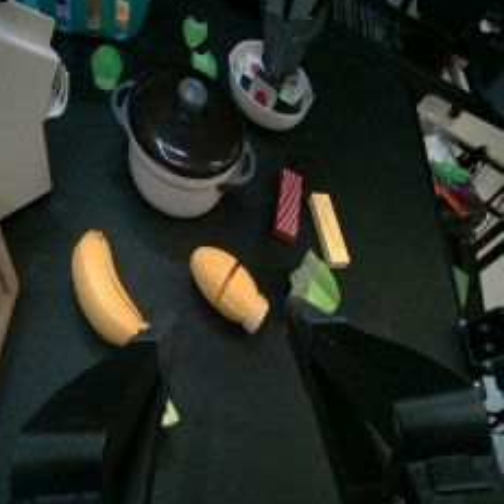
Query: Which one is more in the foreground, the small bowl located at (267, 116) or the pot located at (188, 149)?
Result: The pot, I think.
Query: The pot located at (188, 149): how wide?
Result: roughly 100 mm
